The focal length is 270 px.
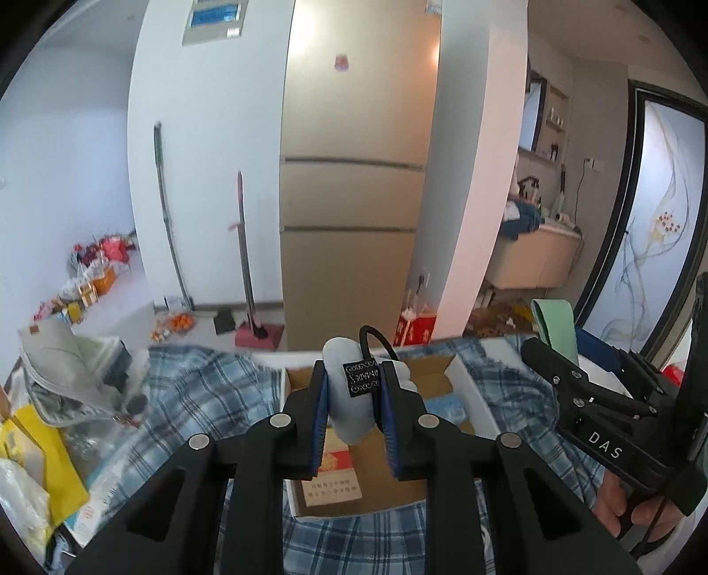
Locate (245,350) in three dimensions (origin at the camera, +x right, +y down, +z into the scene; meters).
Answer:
(-0.560, 0.267, 1.314)

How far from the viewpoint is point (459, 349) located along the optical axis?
1.437ft

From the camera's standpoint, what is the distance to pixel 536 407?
31.4 centimetres

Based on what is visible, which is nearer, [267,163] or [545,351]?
[545,351]

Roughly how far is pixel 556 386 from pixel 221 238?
1.543 meters

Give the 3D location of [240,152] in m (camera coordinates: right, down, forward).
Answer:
(-0.558, -0.724, 1.124)

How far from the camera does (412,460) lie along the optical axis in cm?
6.3

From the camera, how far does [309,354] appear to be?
405mm

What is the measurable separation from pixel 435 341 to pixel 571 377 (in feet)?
4.741

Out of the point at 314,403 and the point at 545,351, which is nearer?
the point at 314,403

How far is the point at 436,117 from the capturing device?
1169mm

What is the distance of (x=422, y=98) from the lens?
722 mm

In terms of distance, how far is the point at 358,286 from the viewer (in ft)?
3.594

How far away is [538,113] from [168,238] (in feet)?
8.173

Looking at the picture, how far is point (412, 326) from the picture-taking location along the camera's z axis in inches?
51.81

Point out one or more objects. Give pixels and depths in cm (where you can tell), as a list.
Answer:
- pouch (556, 323): 15.1 cm
- small white plush toy (350, 412): 10.4 cm
- blue plaid cloth (195, 398): 27.5 cm
- grey bag (67, 358)
- gold fridge (354, 177): 85.0 cm
- open cardboard box (367, 496): 22.6 cm

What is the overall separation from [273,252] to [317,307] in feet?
1.791

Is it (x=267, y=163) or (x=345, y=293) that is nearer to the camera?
(x=345, y=293)
